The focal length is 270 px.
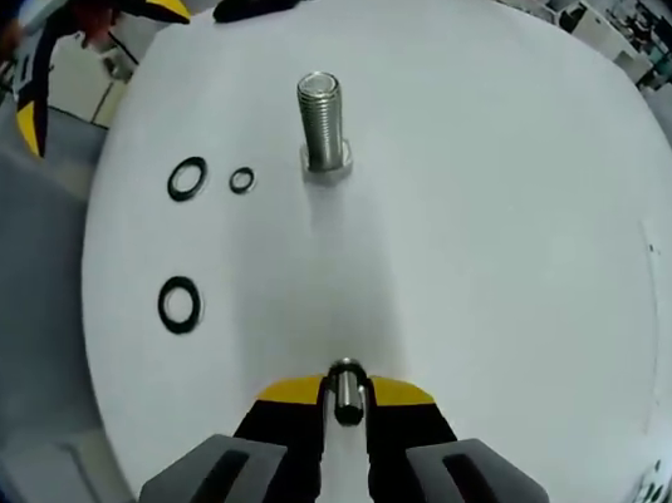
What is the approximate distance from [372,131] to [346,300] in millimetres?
112

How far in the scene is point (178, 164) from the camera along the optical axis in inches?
6.48

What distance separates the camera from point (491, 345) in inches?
5.11

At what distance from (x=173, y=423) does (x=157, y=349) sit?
0.167 feet

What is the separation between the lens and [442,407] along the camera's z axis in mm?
122

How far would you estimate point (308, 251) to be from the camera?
0.480ft

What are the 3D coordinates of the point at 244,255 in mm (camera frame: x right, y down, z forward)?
(-53, 2, 147)

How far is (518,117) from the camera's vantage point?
172 millimetres

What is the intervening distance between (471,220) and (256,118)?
0.162 metres

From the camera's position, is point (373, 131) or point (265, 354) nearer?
point (265, 354)

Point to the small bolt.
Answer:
[347,385]

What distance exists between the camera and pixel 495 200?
15.2cm

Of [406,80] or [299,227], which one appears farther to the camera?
[406,80]

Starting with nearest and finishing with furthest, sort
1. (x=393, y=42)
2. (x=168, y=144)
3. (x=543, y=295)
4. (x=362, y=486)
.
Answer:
(x=362, y=486) < (x=543, y=295) < (x=168, y=144) < (x=393, y=42)

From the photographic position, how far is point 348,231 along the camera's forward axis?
14.8 cm

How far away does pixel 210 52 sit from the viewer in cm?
20.3

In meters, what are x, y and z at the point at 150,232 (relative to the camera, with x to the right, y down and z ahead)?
(-0.129, -0.015, 0.153)

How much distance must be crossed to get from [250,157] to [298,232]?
0.064 metres
